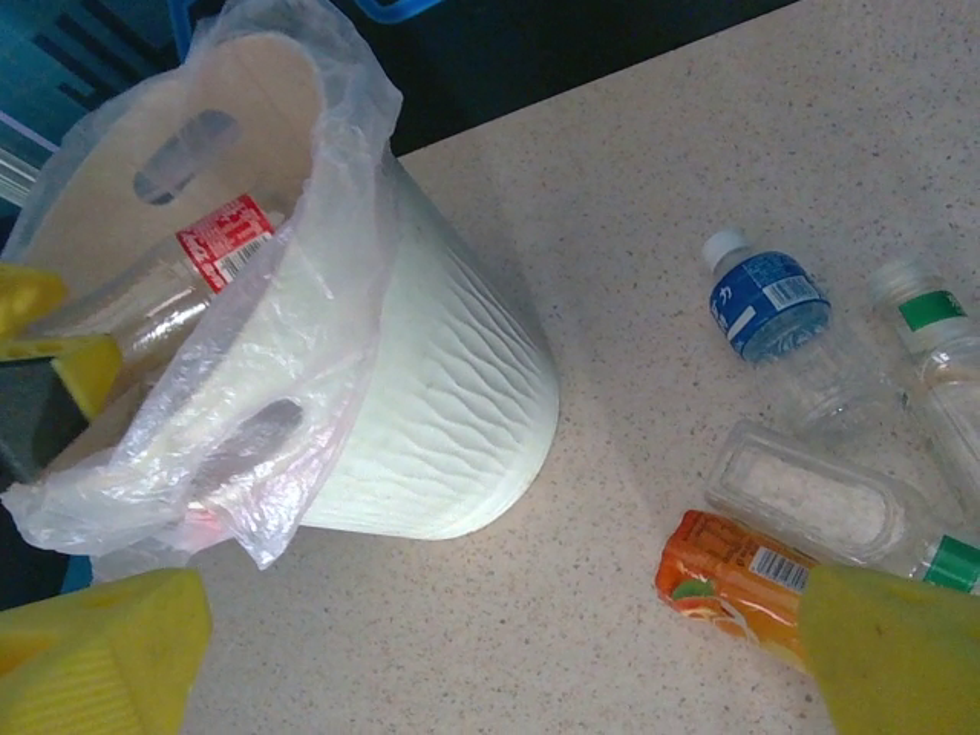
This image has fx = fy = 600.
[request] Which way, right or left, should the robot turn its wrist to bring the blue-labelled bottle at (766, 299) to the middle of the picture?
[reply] right
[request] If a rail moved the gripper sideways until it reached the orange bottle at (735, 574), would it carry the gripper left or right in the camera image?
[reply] right
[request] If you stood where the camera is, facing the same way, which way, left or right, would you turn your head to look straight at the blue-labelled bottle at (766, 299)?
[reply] right
